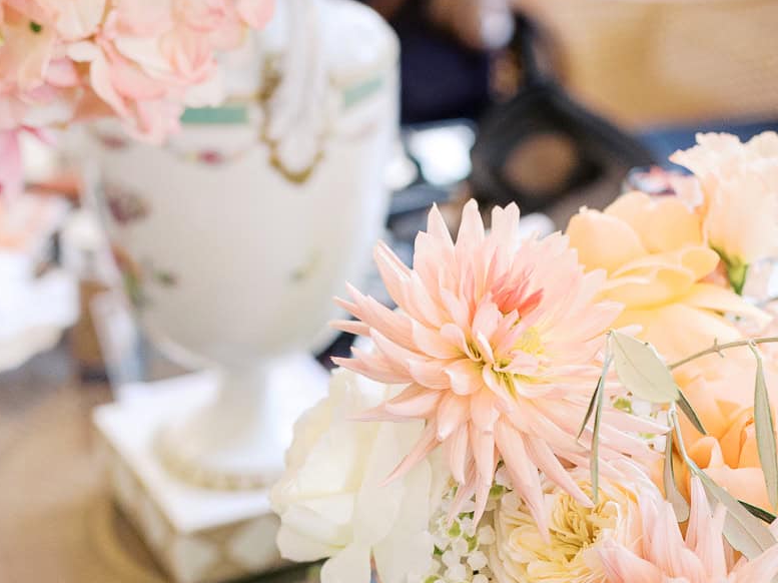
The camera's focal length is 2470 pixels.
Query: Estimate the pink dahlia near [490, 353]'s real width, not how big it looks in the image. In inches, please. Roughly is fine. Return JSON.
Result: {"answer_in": 4}
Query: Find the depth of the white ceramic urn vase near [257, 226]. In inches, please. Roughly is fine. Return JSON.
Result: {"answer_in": 43}
